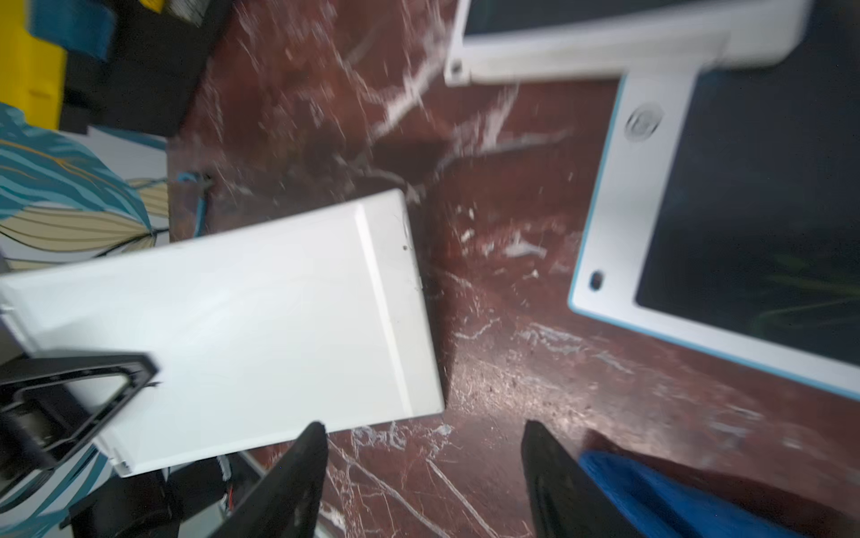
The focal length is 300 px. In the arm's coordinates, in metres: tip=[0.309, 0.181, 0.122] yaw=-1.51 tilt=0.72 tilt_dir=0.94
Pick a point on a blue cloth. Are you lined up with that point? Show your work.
Blue cloth: pixel (670, 510)
Where the gripper would land if lowered straight down: (527, 346)
Gap right in the image: about 0.071 m
Gap up in the image: about -0.058 m
Image right, in the arm's axes = (cos(yaw), sin(yaw)) = (cos(-1.51), sin(-1.51)) = (0.061, -0.998)
Image up, in the arm's axes = (-sin(yaw), cos(yaw)) = (0.998, 0.061)
Move = gap right * image right + gap up * image up = 0.071 * (0.061, -0.998) + (-0.058) * (0.998, 0.061) = (-0.054, -0.074) m
Target = tip + move = (0.309, 0.181) + (-0.054, -0.074) = (0.255, 0.107) m
Length of the move = sqrt((-0.054)^2 + (-0.074)^2) = 0.092 m
Lined up (within 0.02 m)? 0.092 >= 0.02, so no
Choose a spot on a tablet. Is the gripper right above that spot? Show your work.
Tablet: pixel (721, 251)
Where the gripper would land if lowered straight down: (527, 346)
Gap right in the image: about 0.086 m
Gap up in the image: about 0.056 m
Image right, in the arm's axes = (cos(yaw), sin(yaw)) = (cos(-1.51), sin(-1.51)) = (0.061, -0.998)
Image up, in the arm's axes = (-sin(yaw), cos(yaw)) = (0.998, 0.061)
Move = gap right * image right + gap up * image up = 0.086 * (0.061, -0.998) + 0.056 * (0.998, 0.061) = (0.061, -0.082) m
Target = tip + move = (0.309, 0.181) + (0.061, -0.082) = (0.370, 0.099) m
Length of the move = sqrt(0.061^2 + (-0.082)^2) = 0.102 m
Lined up (within 0.02 m)? 0.102 >= 0.02, so no
